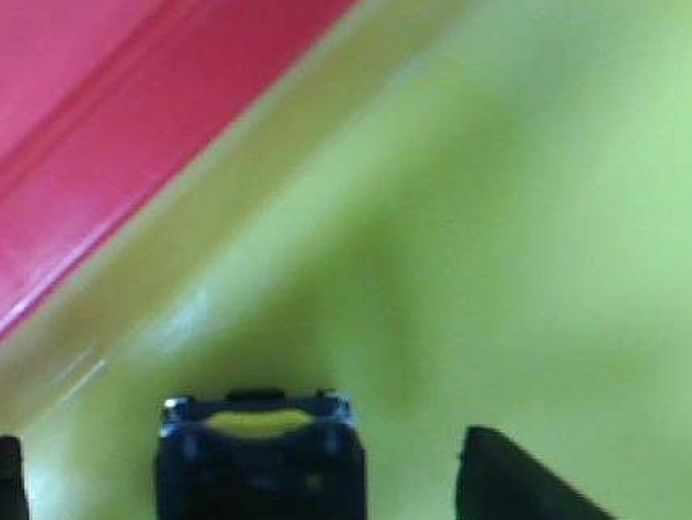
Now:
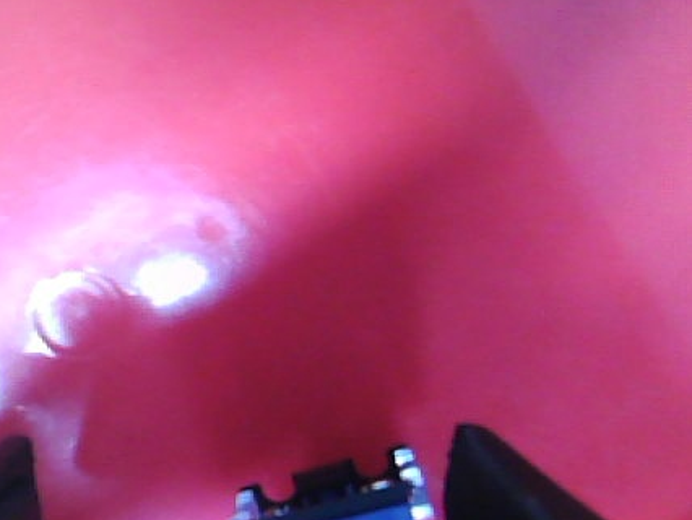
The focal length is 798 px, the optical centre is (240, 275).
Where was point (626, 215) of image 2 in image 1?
out of view
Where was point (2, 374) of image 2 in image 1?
out of view
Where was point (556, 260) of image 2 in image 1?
out of view
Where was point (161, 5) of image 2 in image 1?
out of view
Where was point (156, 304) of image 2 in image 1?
out of view
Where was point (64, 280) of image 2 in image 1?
out of view
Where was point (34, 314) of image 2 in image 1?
out of view
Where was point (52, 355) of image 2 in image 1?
out of view
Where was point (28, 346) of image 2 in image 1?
out of view
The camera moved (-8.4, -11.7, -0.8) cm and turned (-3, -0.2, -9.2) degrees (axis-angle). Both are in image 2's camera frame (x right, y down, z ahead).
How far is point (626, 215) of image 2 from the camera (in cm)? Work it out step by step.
In image 1: out of view, so can't triangulate
Estimated depth ≈ 13.4 cm
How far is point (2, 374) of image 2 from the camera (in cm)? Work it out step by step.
In image 1: out of view, so can't triangulate
Estimated depth ≈ 14.0 cm
